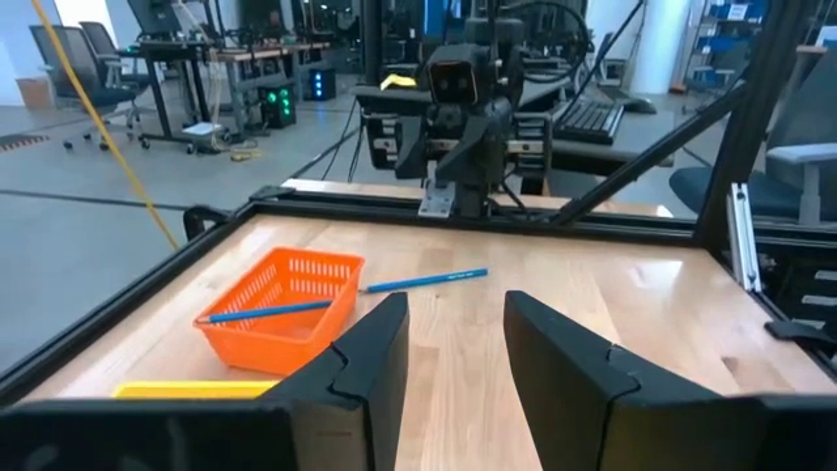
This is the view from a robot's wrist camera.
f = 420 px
Prompt: The blue pen at (472, 274), left or right of the fingertips, and how much?
Response: right 5 cm

Prompt: wrist cam: the orange basket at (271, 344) above or below the jaws' center line, how far
Response: down 15 cm

Prompt: Operator check: the orange basket left or right of TCP?
Response: left

Prompt: Determine the axial distance between the fingertips and the orange basket.
Response: about 21 cm

Prompt: How far in front of the tool tip does the blue pen at (472, 274) sit along the gripper's axis, ignoring sideways offset?
Response: about 41 cm

